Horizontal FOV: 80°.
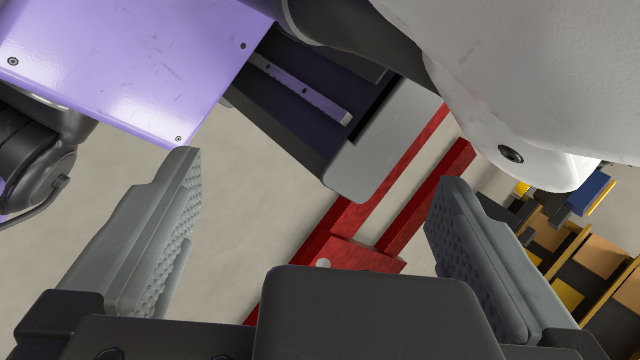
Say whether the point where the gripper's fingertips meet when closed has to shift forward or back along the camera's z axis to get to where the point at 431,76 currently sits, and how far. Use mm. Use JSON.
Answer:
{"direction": "back", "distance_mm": 33}

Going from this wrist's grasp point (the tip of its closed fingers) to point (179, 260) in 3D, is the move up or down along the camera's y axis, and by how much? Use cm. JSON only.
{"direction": "down", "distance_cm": 2.2}

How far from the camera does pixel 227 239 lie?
6.542ft

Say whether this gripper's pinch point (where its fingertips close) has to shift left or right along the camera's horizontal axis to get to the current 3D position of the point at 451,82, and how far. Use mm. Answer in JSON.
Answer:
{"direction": "right", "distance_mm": 41}

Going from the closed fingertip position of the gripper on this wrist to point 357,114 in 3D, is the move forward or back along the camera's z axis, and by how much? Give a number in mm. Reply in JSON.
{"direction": "forward", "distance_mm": 157}

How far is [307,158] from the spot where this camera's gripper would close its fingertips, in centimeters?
18.5

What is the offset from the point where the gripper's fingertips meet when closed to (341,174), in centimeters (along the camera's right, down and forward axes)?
(1.9, -0.9, 17.2)

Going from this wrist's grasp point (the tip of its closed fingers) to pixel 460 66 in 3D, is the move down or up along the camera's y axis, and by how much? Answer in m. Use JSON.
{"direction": "up", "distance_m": 0.030}

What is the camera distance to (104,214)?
57.73 inches

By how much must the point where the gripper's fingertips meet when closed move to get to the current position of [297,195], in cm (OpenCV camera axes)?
(-12.7, 8.3, 201.1)

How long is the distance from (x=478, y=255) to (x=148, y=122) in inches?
11.90

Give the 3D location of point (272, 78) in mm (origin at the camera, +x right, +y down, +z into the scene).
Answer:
(-47, -101, 381)

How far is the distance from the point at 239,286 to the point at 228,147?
0.999 metres

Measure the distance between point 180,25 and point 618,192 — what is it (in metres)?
6.188

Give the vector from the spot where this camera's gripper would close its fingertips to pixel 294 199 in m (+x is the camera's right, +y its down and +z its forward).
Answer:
(-0.144, 0.106, 2.013)

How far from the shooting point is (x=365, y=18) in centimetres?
16.5

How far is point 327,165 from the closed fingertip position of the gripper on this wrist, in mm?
158

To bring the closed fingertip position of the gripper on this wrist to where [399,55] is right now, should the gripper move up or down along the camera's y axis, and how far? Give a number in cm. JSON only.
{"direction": "up", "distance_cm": 6.0}

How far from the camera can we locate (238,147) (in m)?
1.706

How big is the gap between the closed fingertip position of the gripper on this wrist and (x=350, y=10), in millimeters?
81
